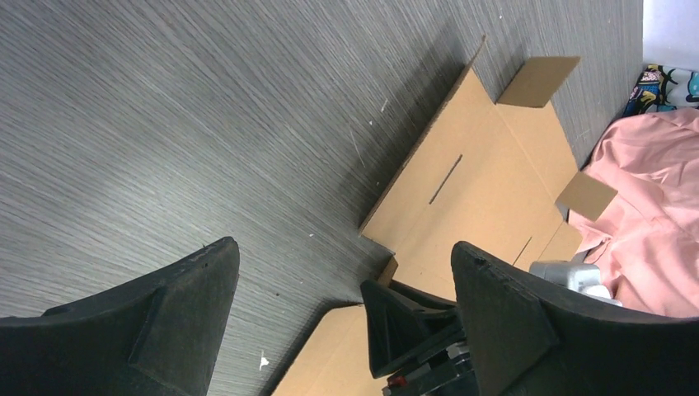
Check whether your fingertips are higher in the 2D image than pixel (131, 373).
Yes.
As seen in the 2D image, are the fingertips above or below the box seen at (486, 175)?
Below.
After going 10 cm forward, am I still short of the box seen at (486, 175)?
Yes.
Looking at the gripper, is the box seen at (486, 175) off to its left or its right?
right
